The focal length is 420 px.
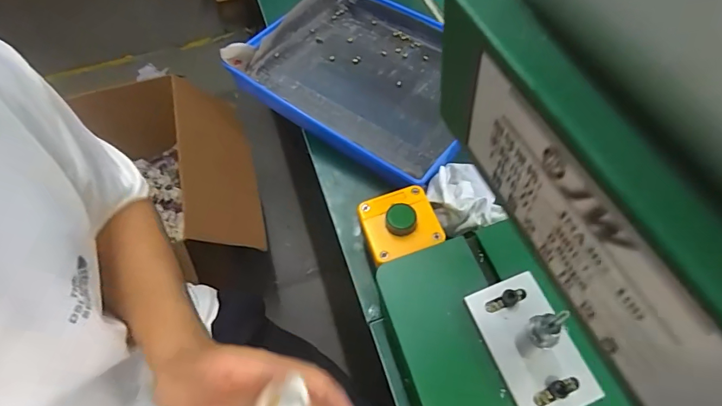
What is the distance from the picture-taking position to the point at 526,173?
92 mm

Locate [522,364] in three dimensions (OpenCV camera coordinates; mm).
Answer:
(120, 119, 310)

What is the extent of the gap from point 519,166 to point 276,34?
573mm

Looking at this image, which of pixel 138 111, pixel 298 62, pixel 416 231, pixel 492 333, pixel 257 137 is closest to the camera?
pixel 492 333

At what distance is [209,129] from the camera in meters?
1.147

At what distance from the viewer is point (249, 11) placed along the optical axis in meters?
1.665

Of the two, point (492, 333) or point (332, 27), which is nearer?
point (492, 333)

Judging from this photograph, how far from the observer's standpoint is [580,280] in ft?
0.286

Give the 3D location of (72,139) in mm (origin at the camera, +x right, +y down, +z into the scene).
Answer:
(-195, -44, 297)

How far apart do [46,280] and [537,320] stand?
0.313m

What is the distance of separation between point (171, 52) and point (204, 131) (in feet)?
2.959

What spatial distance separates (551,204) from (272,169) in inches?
51.69

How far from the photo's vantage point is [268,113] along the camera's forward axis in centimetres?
136.8

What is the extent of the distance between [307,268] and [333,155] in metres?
0.797

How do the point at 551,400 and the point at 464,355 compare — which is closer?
the point at 551,400

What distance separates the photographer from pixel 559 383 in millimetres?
296

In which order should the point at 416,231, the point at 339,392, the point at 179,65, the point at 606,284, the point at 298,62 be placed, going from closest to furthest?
1. the point at 606,284
2. the point at 339,392
3. the point at 416,231
4. the point at 298,62
5. the point at 179,65

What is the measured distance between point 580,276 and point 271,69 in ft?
1.853

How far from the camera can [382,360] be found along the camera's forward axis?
15.60 inches

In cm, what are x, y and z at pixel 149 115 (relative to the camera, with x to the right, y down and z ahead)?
(-60.3, -25.5, 123.7)

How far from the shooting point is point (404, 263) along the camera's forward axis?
36.9 cm

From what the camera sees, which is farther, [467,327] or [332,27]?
[332,27]

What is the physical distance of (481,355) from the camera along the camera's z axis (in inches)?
12.69
